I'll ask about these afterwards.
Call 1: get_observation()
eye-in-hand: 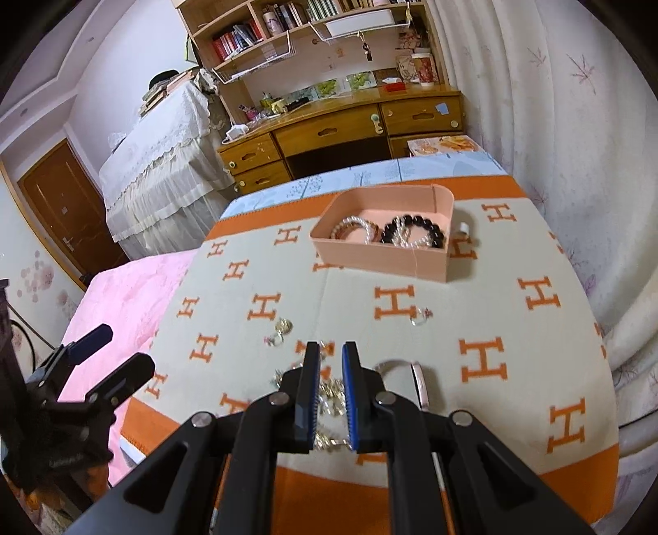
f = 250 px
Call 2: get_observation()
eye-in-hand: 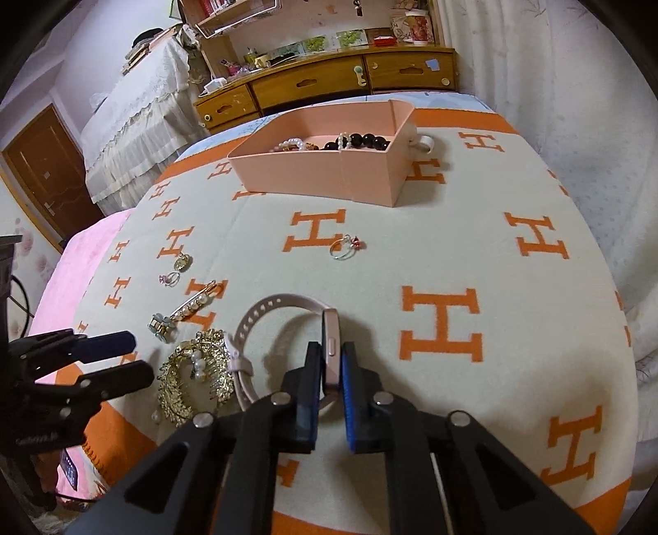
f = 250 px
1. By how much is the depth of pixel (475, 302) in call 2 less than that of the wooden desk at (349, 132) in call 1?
0.809 m.
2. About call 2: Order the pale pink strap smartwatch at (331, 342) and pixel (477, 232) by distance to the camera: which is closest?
The pale pink strap smartwatch at (331, 342).
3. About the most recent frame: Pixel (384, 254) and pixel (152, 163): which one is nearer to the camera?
Pixel (384, 254).
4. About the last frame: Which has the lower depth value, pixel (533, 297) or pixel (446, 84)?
Pixel (533, 297).
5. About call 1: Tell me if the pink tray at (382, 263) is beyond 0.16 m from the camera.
Yes.
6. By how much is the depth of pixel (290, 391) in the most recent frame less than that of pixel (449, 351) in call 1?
0.128 m.
